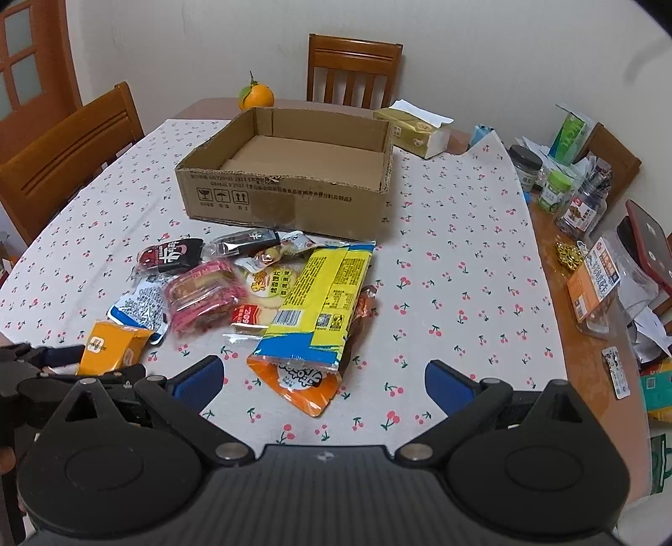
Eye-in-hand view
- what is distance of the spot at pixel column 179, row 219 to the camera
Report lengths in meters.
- I'd estimate 0.389 m.
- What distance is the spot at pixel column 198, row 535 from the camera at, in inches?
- Estimated at 1.3 in.
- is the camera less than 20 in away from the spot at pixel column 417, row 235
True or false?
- true
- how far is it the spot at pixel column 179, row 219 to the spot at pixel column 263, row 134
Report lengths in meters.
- It's about 0.250 m.
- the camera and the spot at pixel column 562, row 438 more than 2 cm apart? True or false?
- true
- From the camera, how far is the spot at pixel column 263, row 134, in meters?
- The depth is 0.525 m.
